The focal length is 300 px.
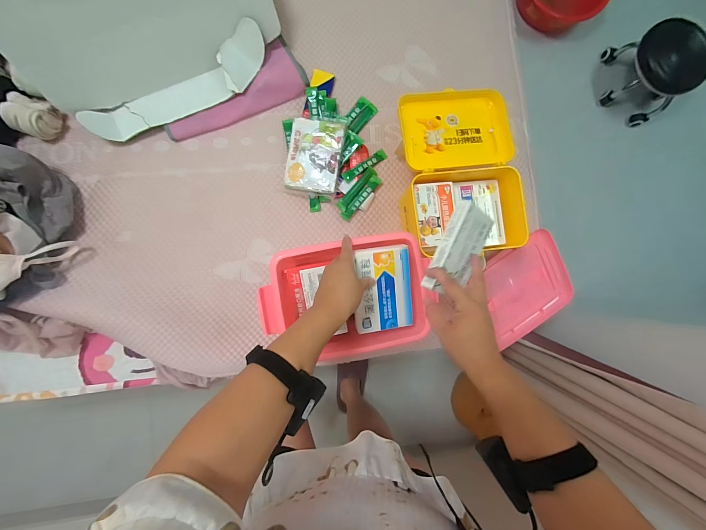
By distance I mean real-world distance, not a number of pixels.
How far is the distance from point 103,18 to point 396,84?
1.987 ft

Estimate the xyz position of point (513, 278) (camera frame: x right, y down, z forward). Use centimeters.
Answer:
(37.6, 3.2, 69.8)

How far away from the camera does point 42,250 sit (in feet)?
1.856

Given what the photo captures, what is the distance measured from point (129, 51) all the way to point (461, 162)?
74.7cm

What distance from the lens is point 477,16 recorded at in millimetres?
738

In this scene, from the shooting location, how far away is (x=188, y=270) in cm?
64.4

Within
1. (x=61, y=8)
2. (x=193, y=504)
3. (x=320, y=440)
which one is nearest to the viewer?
(x=193, y=504)

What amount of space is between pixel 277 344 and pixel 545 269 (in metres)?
0.661

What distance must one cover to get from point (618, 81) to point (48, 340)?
211.6 cm

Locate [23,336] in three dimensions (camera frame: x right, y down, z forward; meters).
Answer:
(-0.651, 0.141, 0.590)

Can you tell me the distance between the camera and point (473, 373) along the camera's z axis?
35.0 centimetres

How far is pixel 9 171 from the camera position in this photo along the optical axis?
53.5cm

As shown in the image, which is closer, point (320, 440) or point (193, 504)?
point (193, 504)

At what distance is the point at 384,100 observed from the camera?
693 mm

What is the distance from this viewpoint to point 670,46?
44.84 inches

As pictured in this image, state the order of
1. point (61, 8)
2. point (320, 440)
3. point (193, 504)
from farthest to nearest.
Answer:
1. point (320, 440)
2. point (61, 8)
3. point (193, 504)

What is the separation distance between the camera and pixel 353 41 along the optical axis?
2.324ft

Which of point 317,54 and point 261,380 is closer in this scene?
point 261,380

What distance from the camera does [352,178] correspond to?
654 millimetres

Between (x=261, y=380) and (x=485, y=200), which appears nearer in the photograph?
(x=261, y=380)

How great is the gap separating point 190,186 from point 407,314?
1.737 feet

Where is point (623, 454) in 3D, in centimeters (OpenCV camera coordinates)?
(55.2, 38.6, 60.8)

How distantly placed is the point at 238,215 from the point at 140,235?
209 mm
